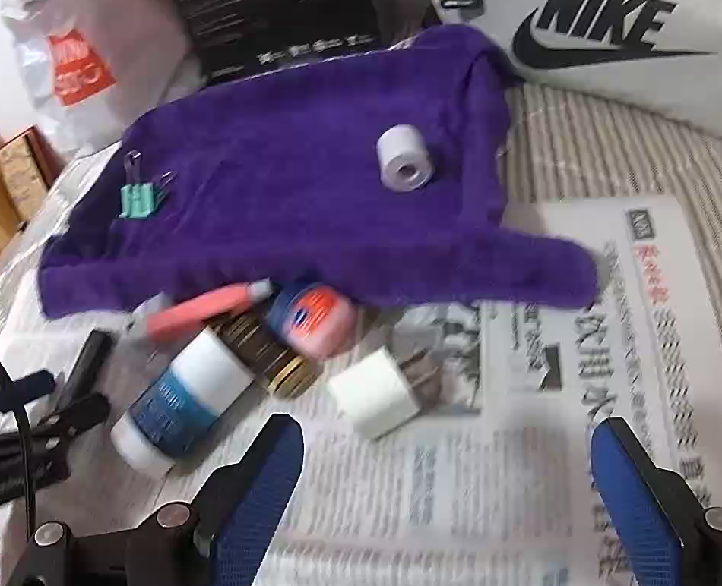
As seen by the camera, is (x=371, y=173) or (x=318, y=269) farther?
(x=371, y=173)

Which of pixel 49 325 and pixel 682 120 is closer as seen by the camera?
pixel 682 120

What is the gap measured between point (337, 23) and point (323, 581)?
452 millimetres

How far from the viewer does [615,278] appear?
0.203 meters

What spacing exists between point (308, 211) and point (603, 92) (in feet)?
0.738

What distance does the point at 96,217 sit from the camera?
351mm

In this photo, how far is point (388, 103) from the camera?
0.341m

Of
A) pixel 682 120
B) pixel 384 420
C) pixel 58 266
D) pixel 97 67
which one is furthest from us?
pixel 97 67

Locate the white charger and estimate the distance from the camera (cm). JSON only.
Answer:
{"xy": [378, 391], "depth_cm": 18.5}

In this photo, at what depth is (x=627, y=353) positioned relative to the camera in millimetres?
181

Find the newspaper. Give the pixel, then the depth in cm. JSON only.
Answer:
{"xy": [438, 580], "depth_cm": 15.0}

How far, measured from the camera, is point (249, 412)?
8.92 inches

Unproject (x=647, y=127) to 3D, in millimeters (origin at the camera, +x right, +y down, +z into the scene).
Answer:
(194, -119, 265)

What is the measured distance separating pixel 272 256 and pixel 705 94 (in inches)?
11.31

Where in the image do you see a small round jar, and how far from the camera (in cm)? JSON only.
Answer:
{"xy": [317, 319], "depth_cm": 22.4}

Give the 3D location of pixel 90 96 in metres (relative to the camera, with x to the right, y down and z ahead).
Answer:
(-0.304, -0.209, 0.415)

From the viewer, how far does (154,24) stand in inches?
16.01

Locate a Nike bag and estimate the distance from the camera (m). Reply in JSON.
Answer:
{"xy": [666, 4], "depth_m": 0.200}

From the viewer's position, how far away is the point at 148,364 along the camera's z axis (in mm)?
269

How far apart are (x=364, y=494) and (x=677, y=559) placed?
0.145 metres

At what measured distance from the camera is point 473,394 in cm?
19.7
